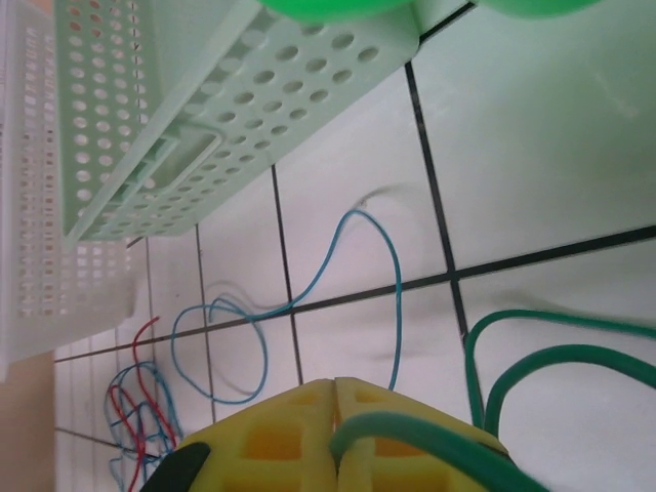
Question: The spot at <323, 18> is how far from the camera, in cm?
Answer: 8.1

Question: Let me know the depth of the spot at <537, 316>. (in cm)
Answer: 13.3

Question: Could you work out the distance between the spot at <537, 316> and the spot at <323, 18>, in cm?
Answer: 11.1

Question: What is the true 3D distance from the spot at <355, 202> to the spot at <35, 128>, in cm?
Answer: 30.4

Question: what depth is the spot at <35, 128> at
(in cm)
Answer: 33.5

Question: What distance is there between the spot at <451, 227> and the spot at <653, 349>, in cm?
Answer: 7.2

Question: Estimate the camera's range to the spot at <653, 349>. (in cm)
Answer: 11.2

